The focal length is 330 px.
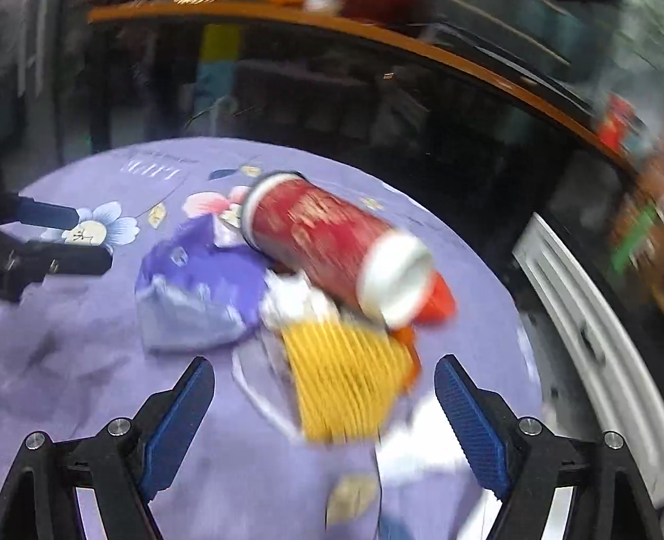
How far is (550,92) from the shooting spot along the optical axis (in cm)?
60.5

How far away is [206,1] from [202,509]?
0.729 meters

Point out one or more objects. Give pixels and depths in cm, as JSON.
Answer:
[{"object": "yellow wrapper", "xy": [345, 380], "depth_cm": 21.8}, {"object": "red cup", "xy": [329, 252], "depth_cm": 23.1}]

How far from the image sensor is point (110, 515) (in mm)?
39

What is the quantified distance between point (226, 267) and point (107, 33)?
670mm

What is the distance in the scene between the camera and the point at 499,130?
134.8 centimetres

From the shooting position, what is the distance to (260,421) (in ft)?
0.704

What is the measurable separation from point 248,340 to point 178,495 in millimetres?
141

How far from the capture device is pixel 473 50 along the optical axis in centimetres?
55.0

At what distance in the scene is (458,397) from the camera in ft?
0.298

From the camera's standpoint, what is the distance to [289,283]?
0.812ft

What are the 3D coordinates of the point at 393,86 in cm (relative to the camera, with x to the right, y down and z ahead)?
(36.7, -108.2, 170.7)

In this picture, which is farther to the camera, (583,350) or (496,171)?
(496,171)

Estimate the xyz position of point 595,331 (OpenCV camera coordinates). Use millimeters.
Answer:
(546, 125, 509)

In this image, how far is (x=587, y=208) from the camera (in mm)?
945

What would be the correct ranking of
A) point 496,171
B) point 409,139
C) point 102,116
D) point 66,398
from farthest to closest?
point 409,139, point 496,171, point 102,116, point 66,398

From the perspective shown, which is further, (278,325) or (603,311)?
(603,311)

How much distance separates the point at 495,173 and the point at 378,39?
1084 mm
